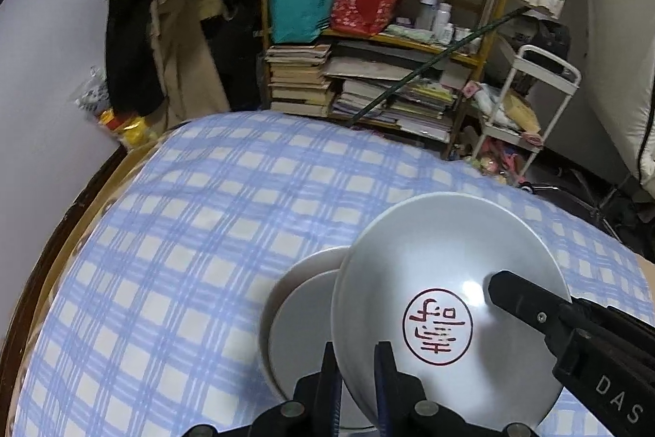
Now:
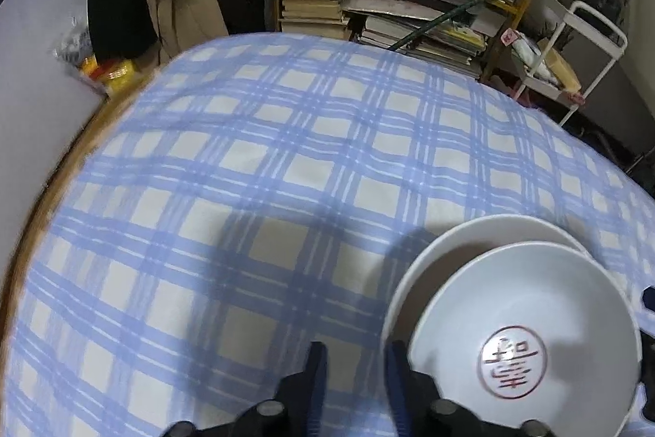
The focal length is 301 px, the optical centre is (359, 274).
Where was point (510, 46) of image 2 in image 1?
[472, 98]
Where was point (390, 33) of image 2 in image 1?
[365, 94]
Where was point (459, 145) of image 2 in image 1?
[358, 203]
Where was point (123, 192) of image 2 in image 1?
[131, 239]
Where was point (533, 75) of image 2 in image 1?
[492, 123]
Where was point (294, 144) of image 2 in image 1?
[240, 210]
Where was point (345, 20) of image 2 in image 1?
[325, 84]
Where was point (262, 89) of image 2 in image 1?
[226, 168]
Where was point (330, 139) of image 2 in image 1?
[264, 206]
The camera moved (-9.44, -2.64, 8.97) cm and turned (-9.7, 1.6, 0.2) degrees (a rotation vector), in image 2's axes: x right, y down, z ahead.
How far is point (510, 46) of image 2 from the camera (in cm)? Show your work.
In image 1: (472, 98)
Lens distortion: too large to triangulate
Estimated depth ≈ 57.6 cm
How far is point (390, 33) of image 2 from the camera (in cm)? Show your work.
In image 1: (365, 94)
Lens distortion: too large to triangulate
Estimated depth ≈ 66.0 cm
